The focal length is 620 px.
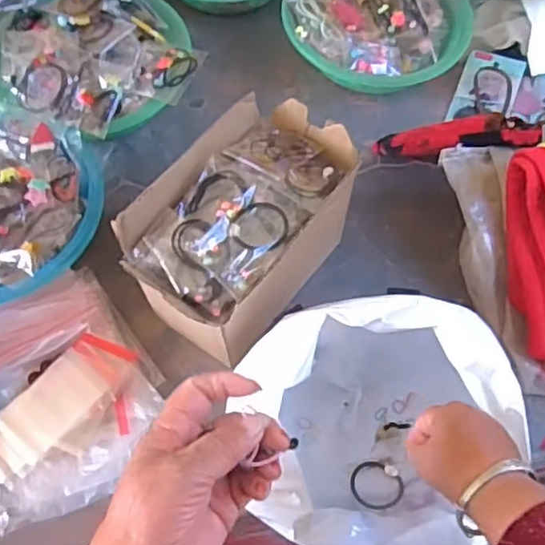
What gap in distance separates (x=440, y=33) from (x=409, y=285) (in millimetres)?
348

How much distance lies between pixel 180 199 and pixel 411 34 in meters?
0.422

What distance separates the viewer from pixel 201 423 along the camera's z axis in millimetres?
380

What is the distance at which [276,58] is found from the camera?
849mm

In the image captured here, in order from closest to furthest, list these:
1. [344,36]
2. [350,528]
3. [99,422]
1. [350,528]
2. [99,422]
3. [344,36]

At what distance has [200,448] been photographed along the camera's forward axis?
0.345m

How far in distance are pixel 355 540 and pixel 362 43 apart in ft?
1.875

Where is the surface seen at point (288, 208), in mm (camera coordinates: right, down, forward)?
(15, -58, 560)

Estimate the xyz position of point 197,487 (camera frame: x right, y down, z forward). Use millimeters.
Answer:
(-39, 114, 332)

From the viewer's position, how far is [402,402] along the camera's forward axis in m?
0.641

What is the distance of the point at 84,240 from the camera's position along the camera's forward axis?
25.63 inches

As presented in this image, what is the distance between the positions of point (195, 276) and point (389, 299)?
0.549ft

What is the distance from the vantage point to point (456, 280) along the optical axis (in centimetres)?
69.1

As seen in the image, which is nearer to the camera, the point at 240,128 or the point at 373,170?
the point at 240,128

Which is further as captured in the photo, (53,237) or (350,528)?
(53,237)

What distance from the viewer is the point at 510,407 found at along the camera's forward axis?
0.508 metres

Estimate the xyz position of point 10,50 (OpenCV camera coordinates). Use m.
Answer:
(-0.304, -0.259, 0.735)

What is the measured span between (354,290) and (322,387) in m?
0.119

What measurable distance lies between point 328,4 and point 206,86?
0.625 feet

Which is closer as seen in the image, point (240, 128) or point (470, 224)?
point (240, 128)

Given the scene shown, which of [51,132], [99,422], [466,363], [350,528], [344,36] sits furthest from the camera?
[344,36]

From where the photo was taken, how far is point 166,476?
32.7 centimetres

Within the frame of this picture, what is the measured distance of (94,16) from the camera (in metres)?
0.749
